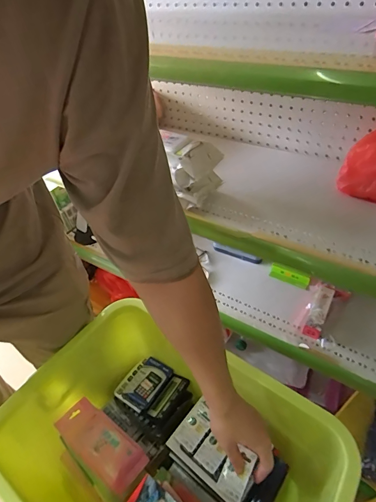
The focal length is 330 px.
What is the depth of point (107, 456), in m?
0.616
